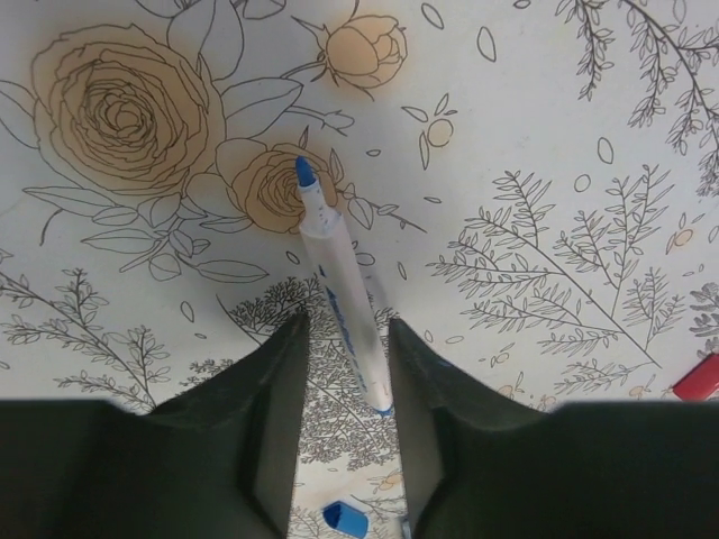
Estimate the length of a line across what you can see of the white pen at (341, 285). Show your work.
Physical size ~ 1.2 cm
Opposite edges: (325, 291), (362, 279)
Apparent size = sqrt((362 - 325)**2 + (291 - 279)**2) = 39 px
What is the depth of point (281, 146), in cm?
11.1
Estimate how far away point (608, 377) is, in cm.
22.1
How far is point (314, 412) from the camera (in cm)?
18.3
